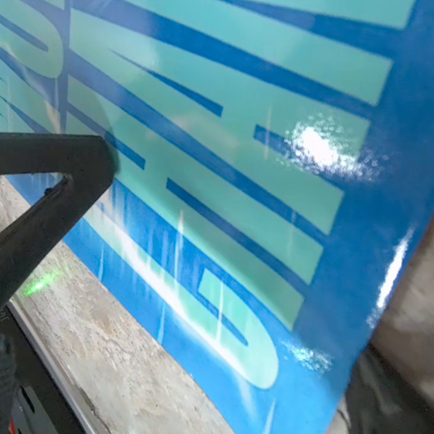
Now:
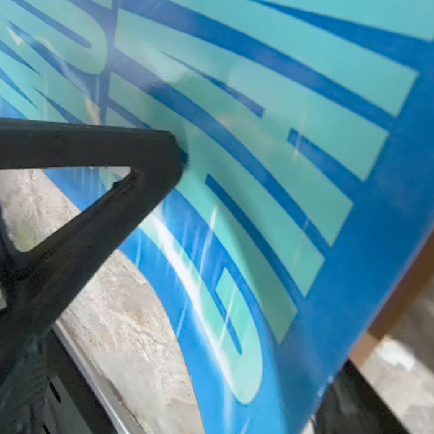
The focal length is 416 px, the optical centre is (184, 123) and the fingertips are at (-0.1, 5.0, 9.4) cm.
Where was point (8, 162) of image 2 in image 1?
out of view
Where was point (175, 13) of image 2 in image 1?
[124, 10]
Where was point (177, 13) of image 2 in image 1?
[125, 10]
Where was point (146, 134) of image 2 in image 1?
[75, 139]
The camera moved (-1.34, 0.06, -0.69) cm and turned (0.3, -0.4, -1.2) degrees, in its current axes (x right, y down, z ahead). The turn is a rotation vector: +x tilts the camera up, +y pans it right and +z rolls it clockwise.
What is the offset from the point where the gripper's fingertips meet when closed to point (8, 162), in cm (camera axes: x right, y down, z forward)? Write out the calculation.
Match in image 1: out of view, so can't triangulate
Depth by eye: about 10.6 cm
Right of the camera = (x - centre x) * depth / focal length = (8 - 184) * 10.6 / 416 = -4.5 cm
Down from the camera = (y - centre y) * depth / focal length = (162 - 123) * 10.6 / 416 = 1.0 cm
From the fingertips = (right, down, depth) - fingertips = (-4.5, 1.0, 10.6) - (-0.1, 5.0, 9.4) = (-4.4, -4.0, 1.2) cm
Would closing now pinch that exact spot? no
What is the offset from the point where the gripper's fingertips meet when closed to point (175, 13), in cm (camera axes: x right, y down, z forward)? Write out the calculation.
Match in image 1: (124, 10)
Lens distortion: small
With the camera's turn undone = (124, 10) rotated by (-0.3, 0.4, 1.2) degrees = (129, 11)
Parallax in x = 129 - 175 = -46 px
Pixels from centre = 129 - 184 = -55 px
Depth = (focal length * move right - pixels from centre * move ahead) / parallax = (416 * (-1.34) - (-55) * (-0.69)) / (-46) = (-557.44 - 37.95) / (-46) = -595.39 / (-46) = 12.9 cm
Right of the camera: about -0.3 cm
Down from the camera: about -3.2 cm
From the fingertips = (right, down, depth) - fingertips = (-0.3, -3.2, 12.9) - (-0.1, 5.0, 9.4) = (-0.2, -8.2, 3.5) cm
Would closing now pinch that exact spot? no
